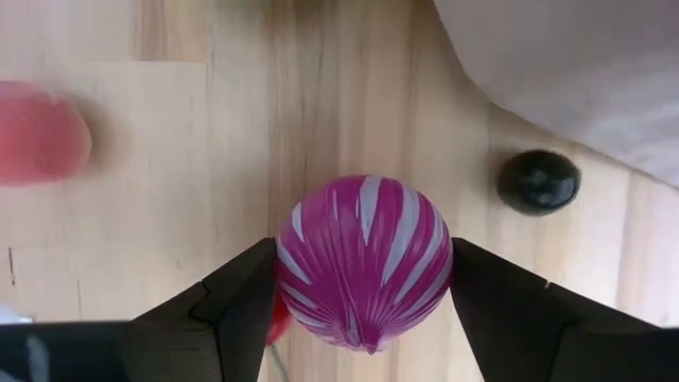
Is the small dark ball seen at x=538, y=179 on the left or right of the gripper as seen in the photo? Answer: right
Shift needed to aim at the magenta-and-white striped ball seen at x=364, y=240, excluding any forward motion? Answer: left: 0.4cm; up: 1.5cm
